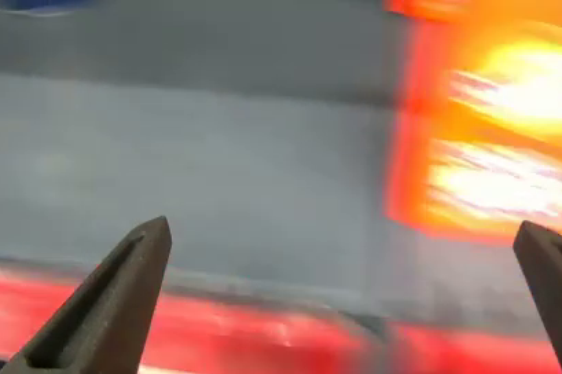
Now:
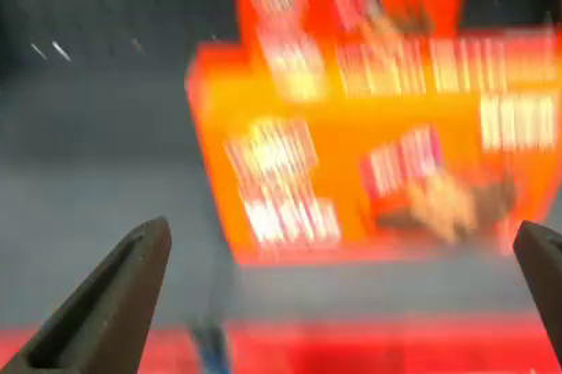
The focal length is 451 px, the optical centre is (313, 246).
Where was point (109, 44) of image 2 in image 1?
out of view
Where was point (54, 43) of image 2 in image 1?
out of view
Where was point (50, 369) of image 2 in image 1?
on the gripper
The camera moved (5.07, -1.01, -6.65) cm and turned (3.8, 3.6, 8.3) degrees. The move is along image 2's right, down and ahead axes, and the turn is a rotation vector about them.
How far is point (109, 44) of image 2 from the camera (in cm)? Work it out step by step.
In image 1: out of view, so can't triangulate
Depth by eye ≈ 41.7 cm
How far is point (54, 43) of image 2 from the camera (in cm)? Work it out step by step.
In image 1: out of view, so can't triangulate
Depth by eye ≈ 41.9 cm
